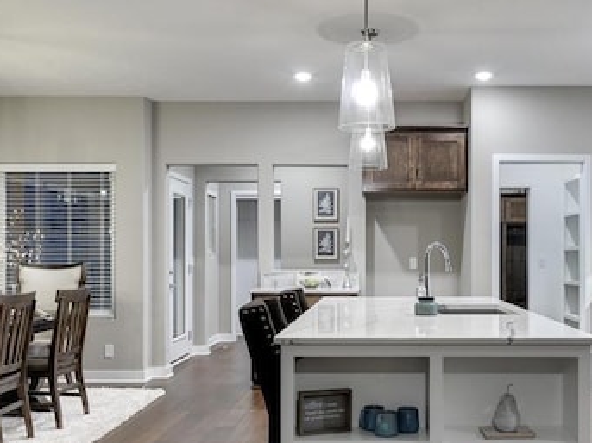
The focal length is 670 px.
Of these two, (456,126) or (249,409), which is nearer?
(249,409)

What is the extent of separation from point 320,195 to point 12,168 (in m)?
3.07

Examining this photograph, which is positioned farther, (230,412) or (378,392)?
(230,412)

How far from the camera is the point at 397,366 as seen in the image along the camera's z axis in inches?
108

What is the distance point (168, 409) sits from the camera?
533 cm

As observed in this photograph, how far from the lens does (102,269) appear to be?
6890mm

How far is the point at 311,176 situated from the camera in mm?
7553

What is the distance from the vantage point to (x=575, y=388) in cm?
246

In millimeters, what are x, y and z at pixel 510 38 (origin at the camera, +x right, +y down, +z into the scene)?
(1507, -1286, 4662)

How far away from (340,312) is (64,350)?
2.40 metres

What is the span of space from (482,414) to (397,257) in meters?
4.08

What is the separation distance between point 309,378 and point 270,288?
3.92m

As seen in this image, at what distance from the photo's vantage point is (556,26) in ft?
14.4

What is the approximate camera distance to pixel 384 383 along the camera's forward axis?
2763 millimetres

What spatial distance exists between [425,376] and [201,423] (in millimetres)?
2571

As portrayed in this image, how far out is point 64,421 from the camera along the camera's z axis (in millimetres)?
4957

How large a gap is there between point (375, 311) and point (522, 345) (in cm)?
127

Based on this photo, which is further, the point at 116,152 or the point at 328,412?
the point at 116,152

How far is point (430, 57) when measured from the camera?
5188mm

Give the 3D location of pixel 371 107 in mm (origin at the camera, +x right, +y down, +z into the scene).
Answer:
(388, -573, 3407)

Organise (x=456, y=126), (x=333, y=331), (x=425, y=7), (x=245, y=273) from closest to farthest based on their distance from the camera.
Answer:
1. (x=333, y=331)
2. (x=425, y=7)
3. (x=456, y=126)
4. (x=245, y=273)

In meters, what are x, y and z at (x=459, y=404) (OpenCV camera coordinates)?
(0.68, 0.76, 2.70)

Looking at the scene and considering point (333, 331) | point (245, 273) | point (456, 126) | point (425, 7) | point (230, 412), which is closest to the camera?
point (333, 331)
